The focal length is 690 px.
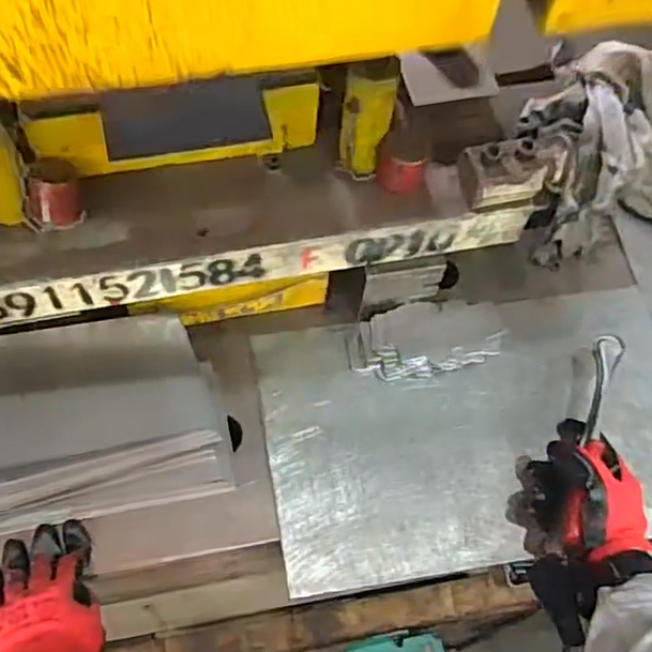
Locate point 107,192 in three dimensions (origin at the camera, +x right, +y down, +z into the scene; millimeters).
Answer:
(-184, -104, 602)

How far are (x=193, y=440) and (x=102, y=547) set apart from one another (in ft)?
0.42

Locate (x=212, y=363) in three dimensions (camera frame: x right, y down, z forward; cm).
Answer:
(-11.3, 4.3, 68.0)

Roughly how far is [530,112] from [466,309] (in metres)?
0.29

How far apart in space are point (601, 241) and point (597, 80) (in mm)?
173

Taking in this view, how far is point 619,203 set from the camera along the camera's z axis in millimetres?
797

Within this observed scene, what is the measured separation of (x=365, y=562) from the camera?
59.3 cm

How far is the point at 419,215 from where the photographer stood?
645mm

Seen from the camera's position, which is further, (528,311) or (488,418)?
(528,311)

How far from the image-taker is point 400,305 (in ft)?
2.30

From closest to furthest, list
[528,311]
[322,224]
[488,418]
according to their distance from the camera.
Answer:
1. [322,224]
2. [488,418]
3. [528,311]

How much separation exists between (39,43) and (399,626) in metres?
1.22

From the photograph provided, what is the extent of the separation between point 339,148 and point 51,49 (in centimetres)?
38.9

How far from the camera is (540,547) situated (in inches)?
23.84

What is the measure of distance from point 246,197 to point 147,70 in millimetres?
343

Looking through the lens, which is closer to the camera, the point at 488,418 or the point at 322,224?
the point at 322,224

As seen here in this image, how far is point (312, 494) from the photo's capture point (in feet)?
2.03

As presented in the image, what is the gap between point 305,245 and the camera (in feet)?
2.01

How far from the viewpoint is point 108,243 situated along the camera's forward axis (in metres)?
0.60

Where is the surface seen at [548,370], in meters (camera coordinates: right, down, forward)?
(0.216, 0.051, 0.689)

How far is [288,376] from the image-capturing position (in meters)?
0.68

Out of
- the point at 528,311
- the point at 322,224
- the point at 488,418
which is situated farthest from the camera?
the point at 528,311

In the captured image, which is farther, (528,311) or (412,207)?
(528,311)
